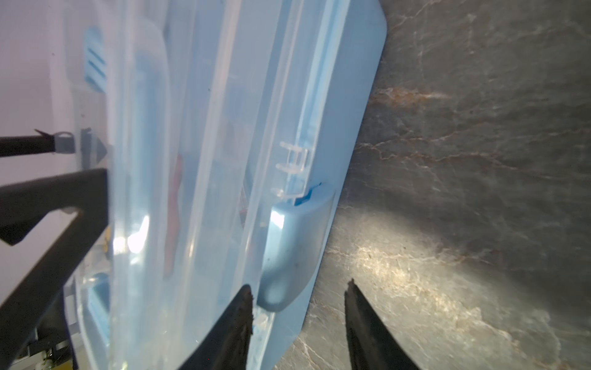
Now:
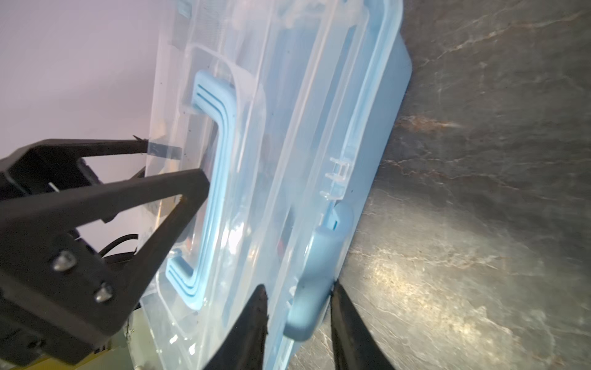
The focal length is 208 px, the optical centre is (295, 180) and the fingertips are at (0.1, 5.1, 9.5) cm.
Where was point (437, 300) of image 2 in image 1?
[425, 303]
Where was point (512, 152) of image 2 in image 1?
[508, 124]
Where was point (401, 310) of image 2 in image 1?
[386, 315]
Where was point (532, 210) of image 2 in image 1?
[533, 192]
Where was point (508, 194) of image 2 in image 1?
[504, 175]
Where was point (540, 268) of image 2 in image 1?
[543, 261]
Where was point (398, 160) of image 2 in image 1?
[375, 142]
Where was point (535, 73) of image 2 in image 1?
[535, 22]
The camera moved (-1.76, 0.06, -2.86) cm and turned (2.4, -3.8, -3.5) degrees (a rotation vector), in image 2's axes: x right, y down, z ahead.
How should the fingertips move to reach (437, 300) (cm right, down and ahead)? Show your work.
In image 1: (425, 303)
Lens distortion: small
Without the rotation = (425, 303) rotated by (-2.4, 3.8, 3.5) degrees = (440, 330)
Parallax in y = 330 - 300 = 30 px
Pixels from centre = 330 - 180 = 150 px
Depth = (focal length * move down - pixels from centre * move ahead) / parallax = (208 * 0.06 - 150 * (-2.86)) / 30 = (12.48 - (-429)) / 30 = 441.48 / 30 = 14.7 cm
Right of the camera: about 10.0 cm
Down from the camera: about 7.9 cm
From the fingertips = (right, down, depth) - fingertips = (10.0, 7.9, 14.7) - (0.1, 5.1, 9.5) = (9.9, 2.8, 5.2) cm
Would closing now pinch that exact spot? no
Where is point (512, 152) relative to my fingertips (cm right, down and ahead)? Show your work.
In image 1: (508, 124)
Lens distortion: small
Without the rotation = (508, 124) rotated by (-2.4, 3.8, 3.5) degrees = (539, 144)
Parallax in x = 539 - 512 = 27 px
Pixels from centre = 539 - 295 = 244 px
Depth = (focal length * move right - pixels from centre * move ahead) / parallax = (208 * (-1.76) - 244 * (-2.86)) / 27 = (-366.08 - (-697.84)) / 27 = 331.76 / 27 = 12.3 cm
Right of the camera: about 12.9 cm
Down from the camera: about -1.5 cm
From the fingertips = (right, down, depth) - fingertips = (12.9, -1.5, 12.3) - (0.1, 5.1, 9.5) = (12.8, -6.6, 2.8) cm
Would closing now pinch that exact spot? no
